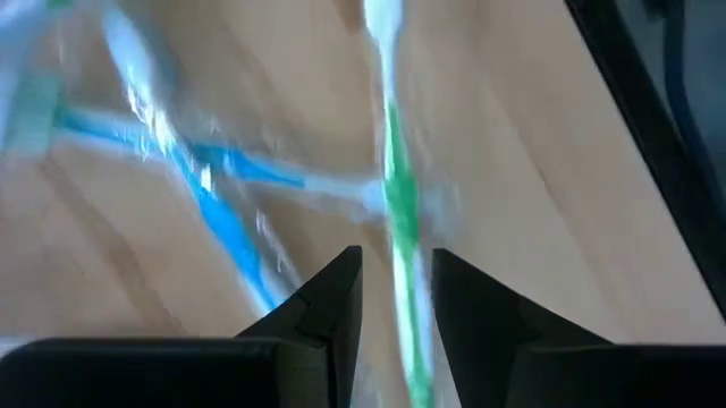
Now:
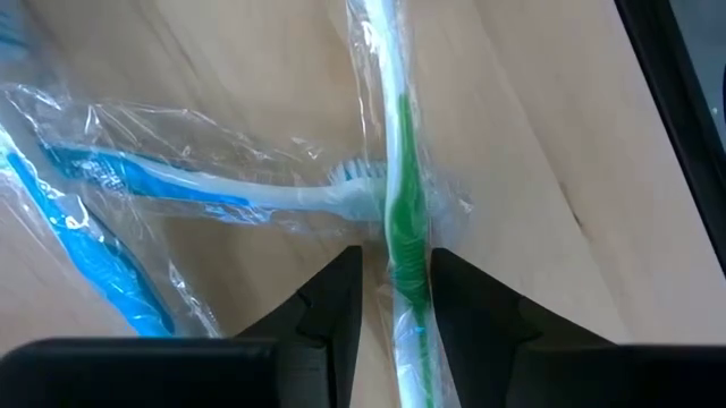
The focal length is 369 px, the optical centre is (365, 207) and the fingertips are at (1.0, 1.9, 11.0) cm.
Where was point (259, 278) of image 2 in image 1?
[317, 238]
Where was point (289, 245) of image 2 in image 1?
[334, 219]
